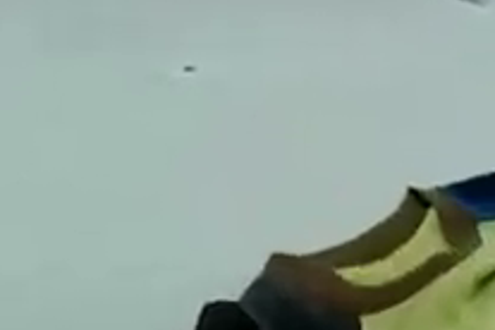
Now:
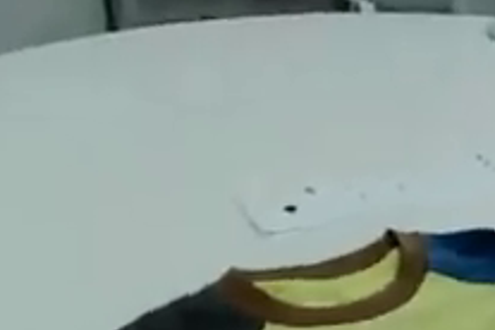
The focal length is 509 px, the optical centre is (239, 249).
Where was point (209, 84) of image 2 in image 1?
out of view
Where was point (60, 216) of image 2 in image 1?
out of view
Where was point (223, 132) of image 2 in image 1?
[149, 25]
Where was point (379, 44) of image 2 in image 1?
out of view
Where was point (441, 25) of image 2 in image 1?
out of view
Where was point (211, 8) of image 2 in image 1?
out of view
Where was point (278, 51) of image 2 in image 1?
out of view
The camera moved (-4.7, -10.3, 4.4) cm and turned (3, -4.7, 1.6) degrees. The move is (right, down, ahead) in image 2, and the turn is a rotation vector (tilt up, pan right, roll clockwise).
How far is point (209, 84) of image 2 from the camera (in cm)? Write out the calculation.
Match in image 1: out of view, so can't triangulate
Depth ≈ 59.5 cm
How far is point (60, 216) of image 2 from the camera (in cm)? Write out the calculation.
Match in image 1: out of view, so can't triangulate
Depth ≈ 38.5 cm
